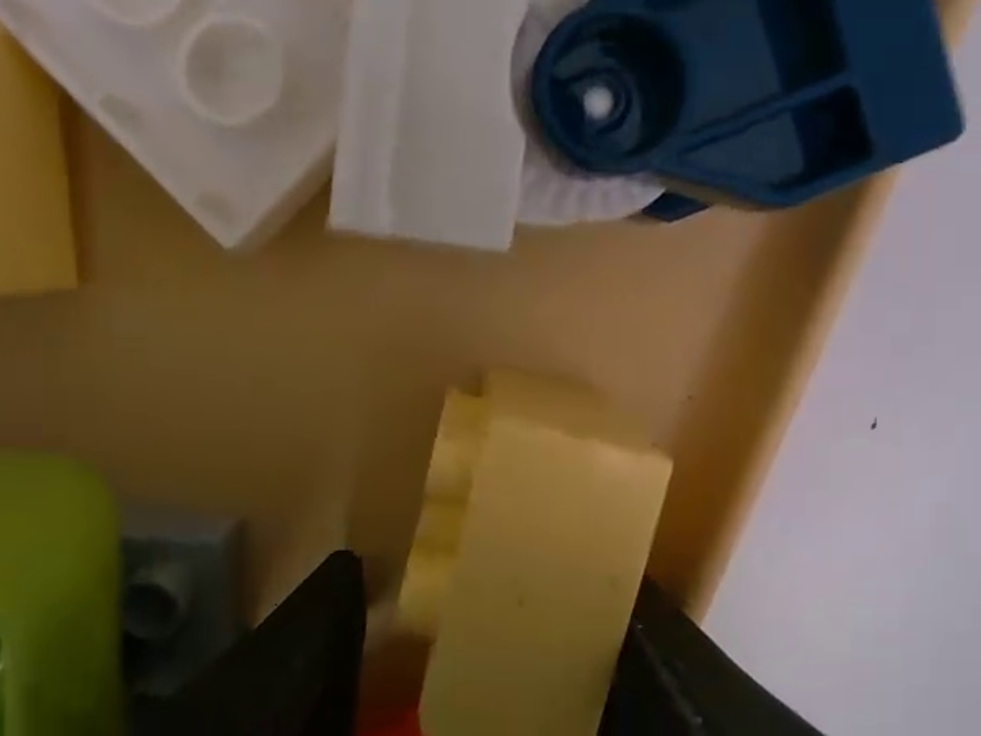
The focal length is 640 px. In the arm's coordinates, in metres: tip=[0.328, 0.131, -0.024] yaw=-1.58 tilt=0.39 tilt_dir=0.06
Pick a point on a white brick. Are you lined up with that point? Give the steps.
White brick: pixel (233, 69)
Spot straight below the gripper: (476, 581)
Offset right in the image ≈ -0.029 m
Offset up in the image ≈ 0.070 m
Image right, in the arm's axes = (cos(yaw), sin(yaw)) = (cos(-1.58), sin(-1.58)) = (-0.009, -1.000)
Image up, in the arm's axes = (-sin(yaw), cos(yaw)) = (1.000, -0.009)
Move = offset right × image right + offset up × image up = -0.029 × (-0.009, -1.000) + 0.070 × (1.000, -0.009) = (0.070, 0.028) m
New position = tip + move = (0.328, 0.131) + (0.070, 0.028) = (0.398, 0.159) m
Length of the move = √(0.070² + 0.028²) = 0.075 m
Lined up (within 0.02 m)? 0.075 ≥ 0.02, so no
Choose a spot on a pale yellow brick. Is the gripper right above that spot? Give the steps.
Pale yellow brick: pixel (541, 573)
Spot straight below the gripper: (476, 581)
Offset right in the image ≈ 0.007 m
Offset up in the image ≈ 0.014 m
Image right, in the arm's axes = (cos(yaw), sin(yaw)) = (cos(-1.58), sin(-1.58)) = (-0.009, -1.000)
Image up, in the arm's axes = (-sin(yaw), cos(yaw)) = (1.000, -0.009)
Move = offset right × image right + offset up × image up = 0.007 × (-0.009, -1.000) + 0.014 × (1.000, -0.009) = (0.014, -0.007) m
New position = tip + move = (0.328, 0.131) + (0.014, -0.007) = (0.342, 0.124) m
Length of the move = √(0.014² + (-0.007)²) = 0.016 m
Lined up (within 0.02 m)? 0.016 < 0.02, so yes
